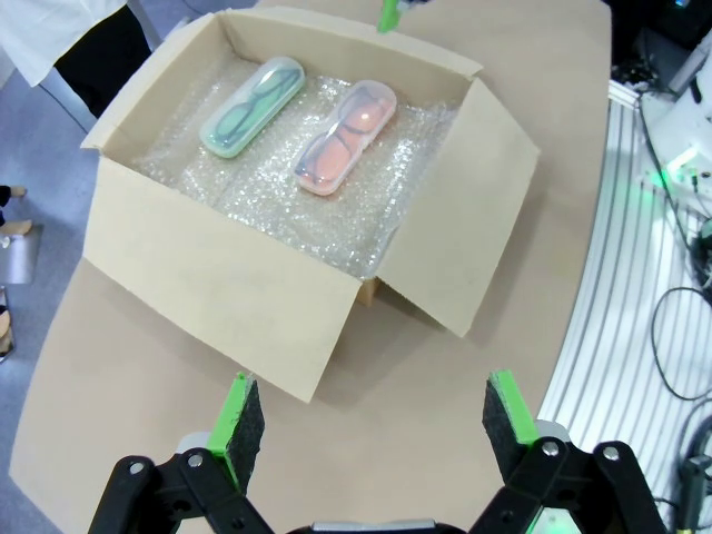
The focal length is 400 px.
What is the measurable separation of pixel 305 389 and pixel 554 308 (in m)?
0.282

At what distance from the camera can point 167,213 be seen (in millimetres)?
369

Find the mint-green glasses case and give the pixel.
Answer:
(253, 108)

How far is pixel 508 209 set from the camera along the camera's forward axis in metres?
0.398

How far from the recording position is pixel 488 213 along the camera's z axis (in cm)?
38.2

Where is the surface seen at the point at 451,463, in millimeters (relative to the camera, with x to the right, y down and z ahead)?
(98, 196, 377)

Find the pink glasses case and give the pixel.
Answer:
(346,138)

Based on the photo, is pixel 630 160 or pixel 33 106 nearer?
pixel 630 160

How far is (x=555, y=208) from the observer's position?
1.458ft

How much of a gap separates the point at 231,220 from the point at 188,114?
0.245 meters

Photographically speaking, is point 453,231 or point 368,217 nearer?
point 453,231

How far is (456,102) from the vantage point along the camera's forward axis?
1.393 feet

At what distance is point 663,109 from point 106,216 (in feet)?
3.444

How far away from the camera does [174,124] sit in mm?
476

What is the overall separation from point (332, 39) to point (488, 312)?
0.366 meters

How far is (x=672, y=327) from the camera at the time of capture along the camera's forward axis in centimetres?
52.6

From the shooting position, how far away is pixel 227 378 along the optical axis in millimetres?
411

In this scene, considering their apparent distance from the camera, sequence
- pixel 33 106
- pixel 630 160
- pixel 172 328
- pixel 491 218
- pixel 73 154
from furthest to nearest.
1. pixel 33 106
2. pixel 73 154
3. pixel 630 160
4. pixel 172 328
5. pixel 491 218

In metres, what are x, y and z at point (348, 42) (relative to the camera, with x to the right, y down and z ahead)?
(-0.008, -0.272, 0.424)
